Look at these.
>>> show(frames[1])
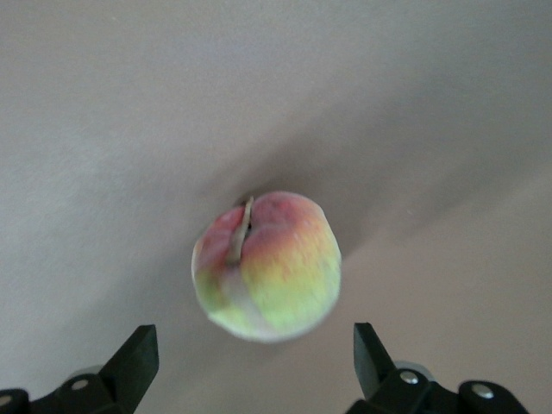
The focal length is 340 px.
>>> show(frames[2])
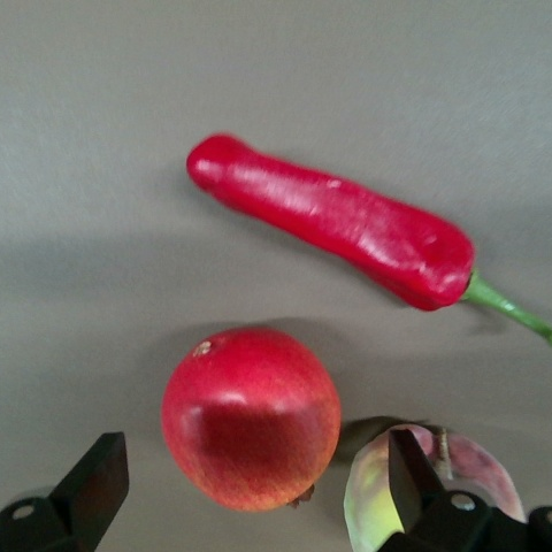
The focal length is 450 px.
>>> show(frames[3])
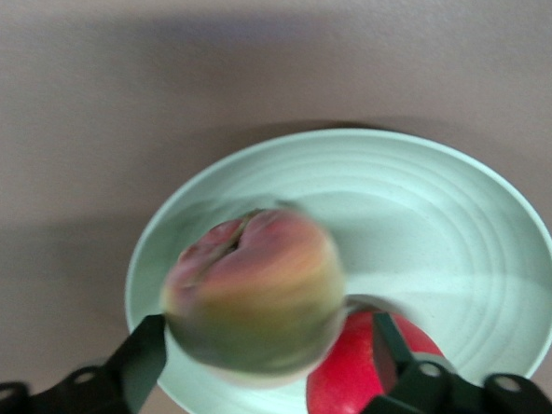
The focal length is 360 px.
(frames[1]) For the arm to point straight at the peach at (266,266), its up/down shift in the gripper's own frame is 0.036 m up.
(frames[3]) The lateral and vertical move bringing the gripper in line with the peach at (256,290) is 0.003 m to the left and 0.028 m up.
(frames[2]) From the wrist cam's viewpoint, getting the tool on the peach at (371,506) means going down.
